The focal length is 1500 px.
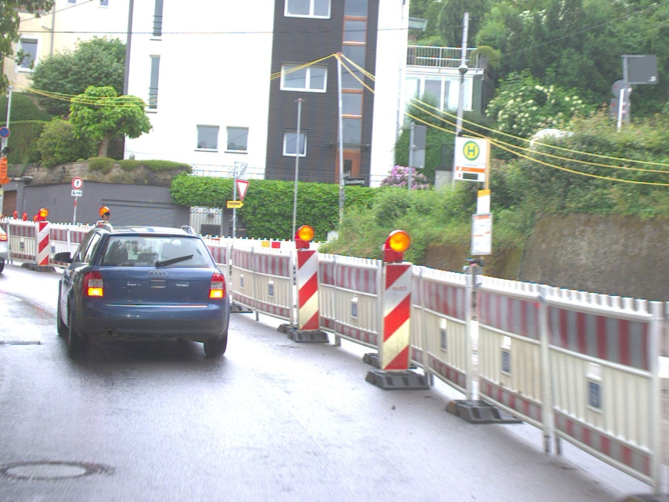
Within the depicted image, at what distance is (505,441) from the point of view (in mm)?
10527

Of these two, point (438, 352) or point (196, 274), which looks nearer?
point (438, 352)

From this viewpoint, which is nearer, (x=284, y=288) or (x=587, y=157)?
(x=284, y=288)

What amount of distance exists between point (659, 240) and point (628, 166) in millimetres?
2329

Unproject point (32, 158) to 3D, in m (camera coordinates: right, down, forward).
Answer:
(-11.84, -3.60, 58.96)

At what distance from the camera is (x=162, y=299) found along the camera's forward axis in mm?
15396

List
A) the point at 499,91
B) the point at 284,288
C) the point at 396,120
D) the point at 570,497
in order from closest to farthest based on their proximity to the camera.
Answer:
the point at 570,497, the point at 284,288, the point at 396,120, the point at 499,91

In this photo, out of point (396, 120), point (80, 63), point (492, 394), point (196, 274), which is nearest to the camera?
point (492, 394)

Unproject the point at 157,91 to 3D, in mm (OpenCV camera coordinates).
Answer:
(-6652, -5978, 56672)

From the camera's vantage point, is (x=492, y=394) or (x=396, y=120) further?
(x=396, y=120)

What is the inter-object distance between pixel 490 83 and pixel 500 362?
52453mm

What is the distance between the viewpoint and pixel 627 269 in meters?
28.3

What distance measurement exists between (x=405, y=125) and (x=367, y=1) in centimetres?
577

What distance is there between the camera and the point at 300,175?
56338 mm

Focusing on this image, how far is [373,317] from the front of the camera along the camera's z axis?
17.0 metres

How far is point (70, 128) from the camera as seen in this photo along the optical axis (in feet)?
184

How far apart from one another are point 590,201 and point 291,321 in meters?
11.3

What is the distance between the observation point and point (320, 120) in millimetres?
56457

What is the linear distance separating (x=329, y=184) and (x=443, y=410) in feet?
135

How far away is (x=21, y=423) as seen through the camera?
10928mm

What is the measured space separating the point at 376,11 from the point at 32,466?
49.1 m

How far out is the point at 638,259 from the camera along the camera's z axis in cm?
2797

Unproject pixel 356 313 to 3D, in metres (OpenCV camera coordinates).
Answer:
(0.26, 0.73, 17.80)
